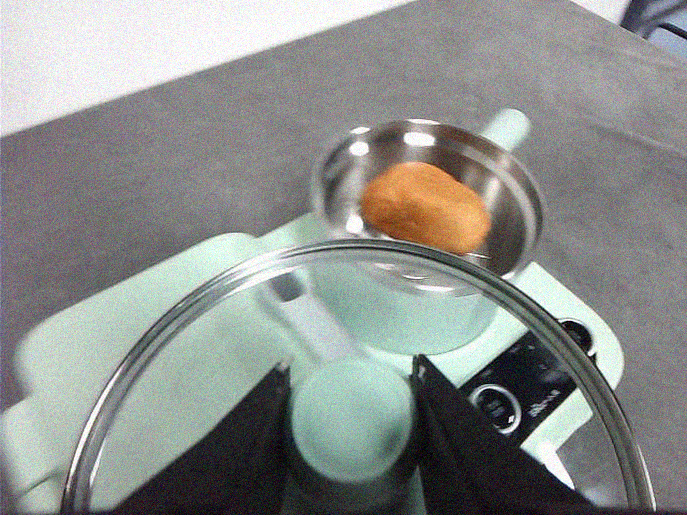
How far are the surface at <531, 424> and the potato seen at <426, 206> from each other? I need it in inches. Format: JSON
{"estimate_in": 6.2}
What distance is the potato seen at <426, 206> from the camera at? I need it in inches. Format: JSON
{"estimate_in": 12.9}
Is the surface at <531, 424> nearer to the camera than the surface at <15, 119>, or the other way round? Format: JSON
{"estimate": "surface at <531, 424>"}
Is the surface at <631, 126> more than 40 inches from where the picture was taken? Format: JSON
{"estimate": false}
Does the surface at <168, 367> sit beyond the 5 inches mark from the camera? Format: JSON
{"estimate": true}
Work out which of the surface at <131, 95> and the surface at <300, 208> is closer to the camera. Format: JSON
{"estimate": "surface at <300, 208>"}
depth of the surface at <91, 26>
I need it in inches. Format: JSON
{"estimate_in": 20.0}
